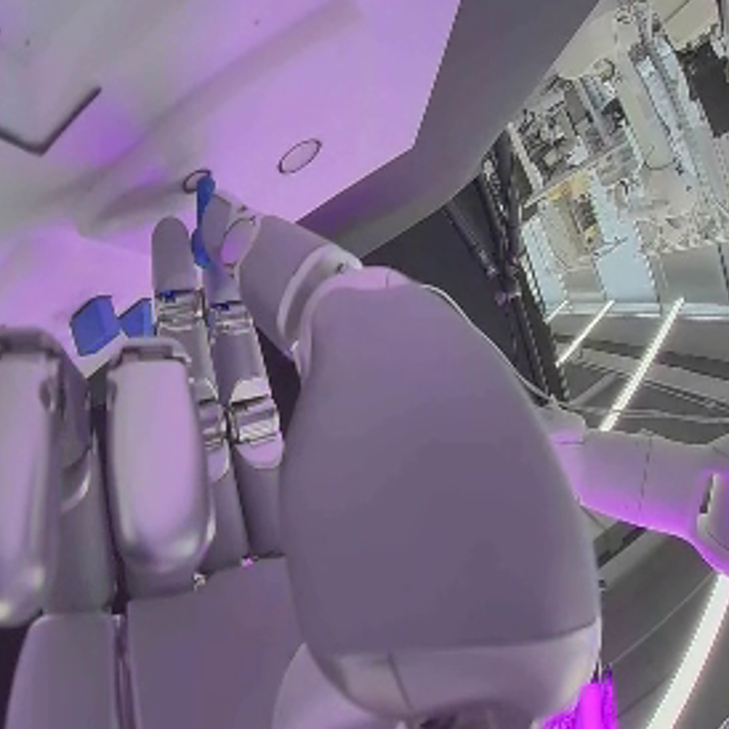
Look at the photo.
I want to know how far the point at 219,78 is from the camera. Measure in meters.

0.09 meters.

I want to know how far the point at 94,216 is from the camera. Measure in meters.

0.10 meters.

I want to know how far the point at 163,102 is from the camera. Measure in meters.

0.08 meters.

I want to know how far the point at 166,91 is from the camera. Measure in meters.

0.08 meters.

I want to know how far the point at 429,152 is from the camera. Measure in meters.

0.30 meters.

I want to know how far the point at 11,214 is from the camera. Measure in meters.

0.07 meters.

